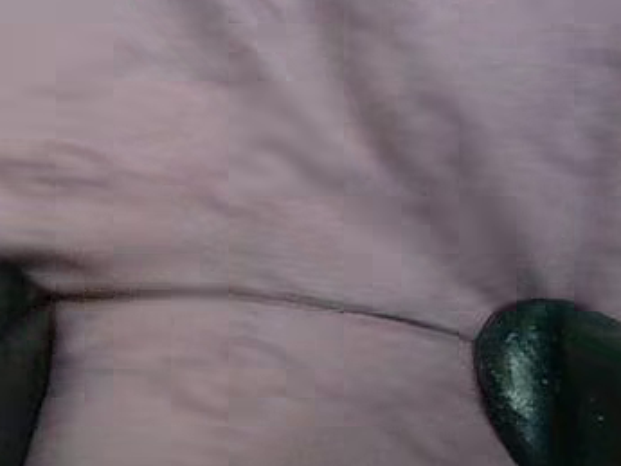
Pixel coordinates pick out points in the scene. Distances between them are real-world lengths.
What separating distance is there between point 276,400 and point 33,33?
0.197 feet

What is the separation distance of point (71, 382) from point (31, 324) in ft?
0.036

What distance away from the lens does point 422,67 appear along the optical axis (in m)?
0.107

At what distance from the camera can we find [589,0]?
0.113m

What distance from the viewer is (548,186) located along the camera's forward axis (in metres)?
0.102

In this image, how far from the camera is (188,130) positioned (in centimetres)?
10.0

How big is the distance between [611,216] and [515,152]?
0.051ft

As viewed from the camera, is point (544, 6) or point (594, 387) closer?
point (594, 387)

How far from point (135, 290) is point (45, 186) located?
18mm

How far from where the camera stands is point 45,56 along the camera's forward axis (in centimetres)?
9.9

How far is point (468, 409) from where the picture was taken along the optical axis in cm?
9.6

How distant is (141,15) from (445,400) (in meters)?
0.067

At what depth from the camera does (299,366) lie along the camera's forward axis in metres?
0.094

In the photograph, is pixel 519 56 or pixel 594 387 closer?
pixel 594 387

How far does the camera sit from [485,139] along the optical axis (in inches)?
4.05

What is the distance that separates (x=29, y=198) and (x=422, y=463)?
0.060 meters

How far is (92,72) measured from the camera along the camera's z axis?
0.327 feet

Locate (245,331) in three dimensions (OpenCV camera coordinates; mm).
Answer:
(-9, 13, 94)

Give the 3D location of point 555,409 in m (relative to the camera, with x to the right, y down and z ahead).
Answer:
(0.028, 0.021, 0.087)

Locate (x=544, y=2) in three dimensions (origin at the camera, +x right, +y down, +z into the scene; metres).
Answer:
(0.033, -0.033, 0.111)
